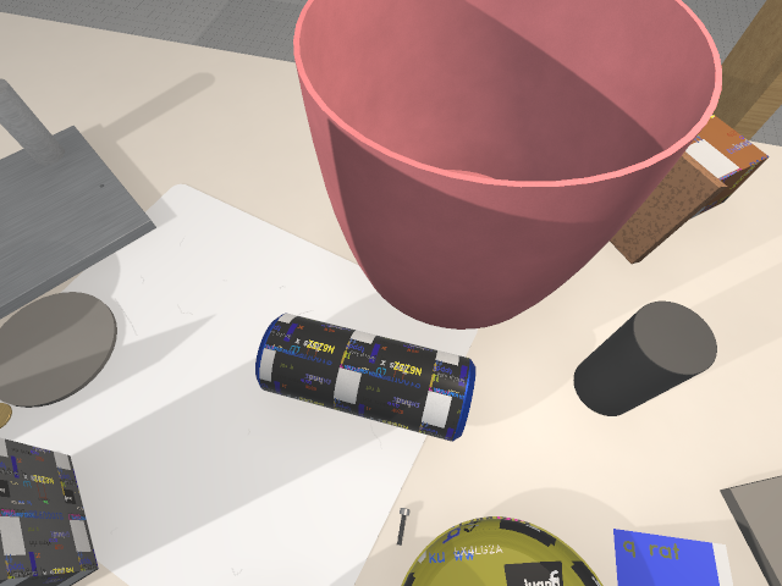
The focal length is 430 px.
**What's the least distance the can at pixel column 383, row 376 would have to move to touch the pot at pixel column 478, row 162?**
2.4 cm.

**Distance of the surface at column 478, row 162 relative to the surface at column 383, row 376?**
23.5 cm.

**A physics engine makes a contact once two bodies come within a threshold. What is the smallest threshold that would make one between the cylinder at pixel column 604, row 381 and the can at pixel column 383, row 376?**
7.6 cm.

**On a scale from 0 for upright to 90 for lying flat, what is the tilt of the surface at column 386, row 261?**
6 deg.

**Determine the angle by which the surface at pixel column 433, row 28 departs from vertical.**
3 deg.

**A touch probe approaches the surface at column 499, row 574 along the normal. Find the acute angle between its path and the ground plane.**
90 deg.

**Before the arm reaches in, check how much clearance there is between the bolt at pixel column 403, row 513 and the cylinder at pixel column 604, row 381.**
13.9 cm.

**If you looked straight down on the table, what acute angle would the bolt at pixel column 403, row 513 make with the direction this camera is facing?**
11 deg.

